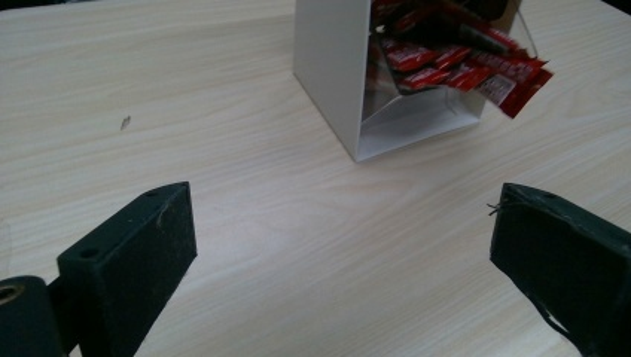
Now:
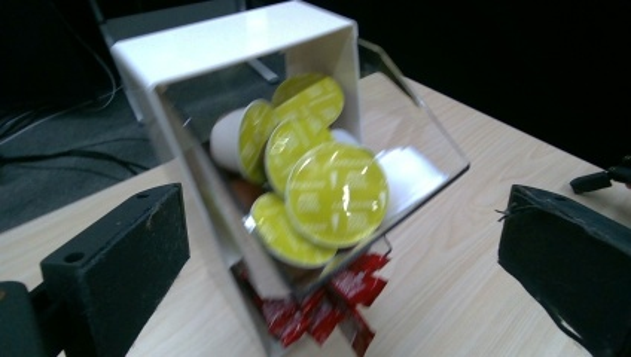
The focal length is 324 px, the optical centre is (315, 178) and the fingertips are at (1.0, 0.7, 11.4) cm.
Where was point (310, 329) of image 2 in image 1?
[448, 81]
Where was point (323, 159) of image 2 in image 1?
out of view
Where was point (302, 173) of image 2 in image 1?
out of view
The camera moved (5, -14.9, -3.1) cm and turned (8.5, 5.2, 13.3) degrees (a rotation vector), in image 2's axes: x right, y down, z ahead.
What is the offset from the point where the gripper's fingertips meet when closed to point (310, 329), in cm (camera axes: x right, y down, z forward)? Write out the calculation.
Same point in image 1: (448, 81)
Lens distortion: small
Corrected for the turn = (448, 81) rotated by (-8.5, -5.2, -13.3) degrees = (392, 111)
Parallax in y = 111 − 329 = -218 px
Pixels from centre = 111 − 178 = -67 px
Depth = (focal length × move down − pixels from centre × move ahead) / parallax = (324 × (-14.9) − (-67) × (-3.1)) / (-218) = (-4827.6 − 207.7) / (-218) = -5035.3 / (-218) = 23.1 cm
Right of the camera = (x − centre x) × depth / focal length = (310 − 315) × 23.1 / 324 = -0.4 cm
Down from the camera = (y − centre y) × depth / focal length = (329 − 178) × 23.1 / 324 = 10.8 cm
From the fingertips = (right, down, depth) − fingertips = (-0.4, 10.8, 23.1) − (1.0, 0.7, 11.4) = (-1.4, 10.1, 11.7) cm
If I closed now, would that point be between the fingertips? no
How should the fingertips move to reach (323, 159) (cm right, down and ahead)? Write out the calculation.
Same point in image 1: out of view, so can't triangulate
Estimated depth ≈ 17.1 cm
Right of the camera = (x − centre x) × depth / focal length = (323 − 315) × 17.1 / 324 = 0.4 cm
Down from the camera = (y − centre y) × depth / focal length = (159 − 178) × 17.1 / 324 = -1.0 cm
From the fingertips = (right, down, depth) − fingertips = (0.4, -1.0, 17.1) − (1.0, 0.7, 11.4) = (-0.6, -1.7, 5.7) cm
If I closed now, would that point be between the fingertips? no
